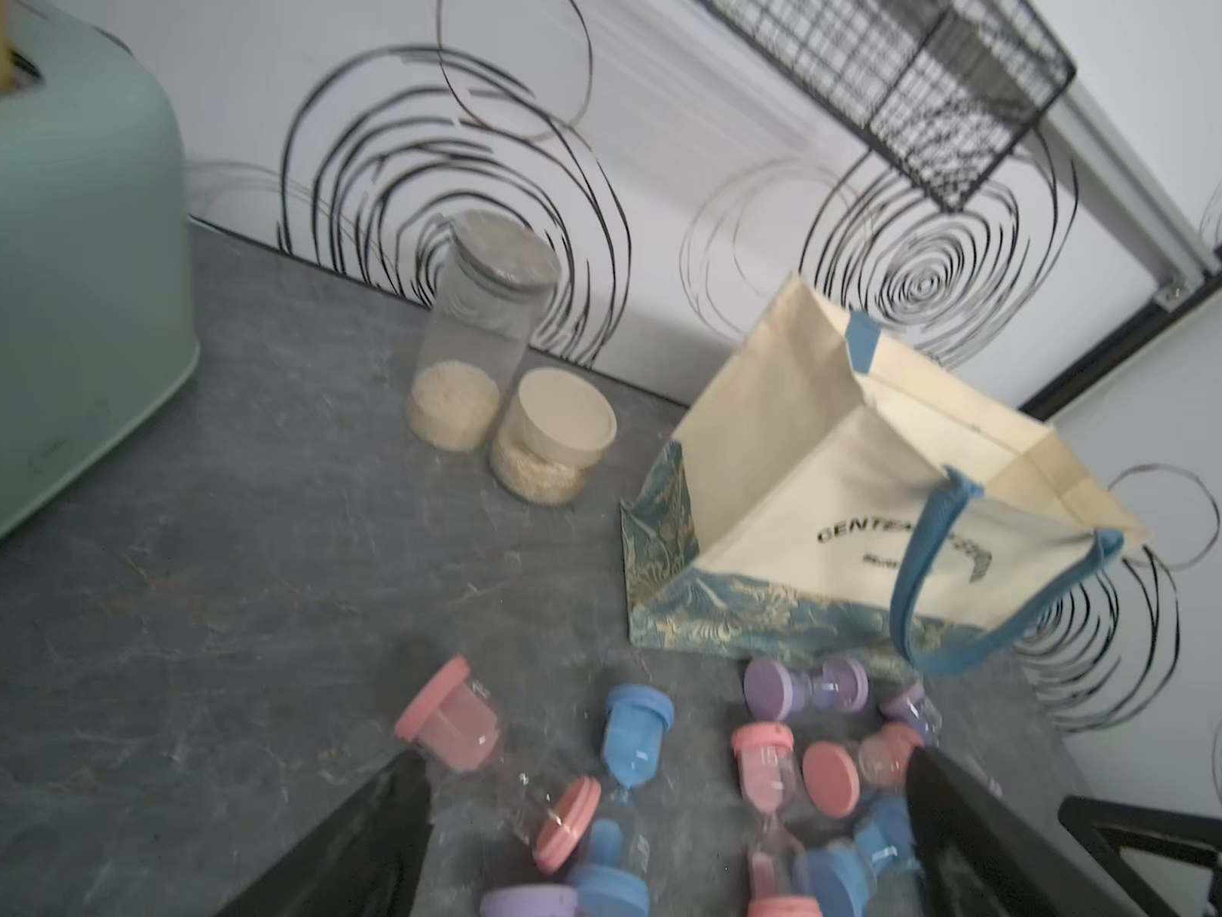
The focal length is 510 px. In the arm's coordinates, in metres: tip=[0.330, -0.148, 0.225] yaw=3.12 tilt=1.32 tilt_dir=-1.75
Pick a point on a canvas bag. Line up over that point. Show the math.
Canvas bag: at (864, 513)
Spot straight below the gripper: (398, 915)
Error right in the image ≈ 0.169 m
Error up in the image ≈ 0.167 m
Image right, in the arm's axes = (cos(yaw), sin(yaw)) = (cos(3.12), sin(3.12)) = (-1.000, 0.022)
Image up, in the arm's axes = (-sin(yaw), cos(yaw)) = (-0.022, -1.000)
Move = error right * image right + error up * image up = 0.169 * (-1.000, 0.022) + 0.167 * (-0.022, -1.000) = (-0.173, -0.163) m
Target = tip + move = (0.330, -0.148) + (-0.173, -0.163) = (0.157, -0.311) m
Distance to move = sqrt((-0.173)^2 + (-0.163)^2) = 0.238 m
Lined up before the move (within 0.02 m)? 0.238 >= 0.02, so no
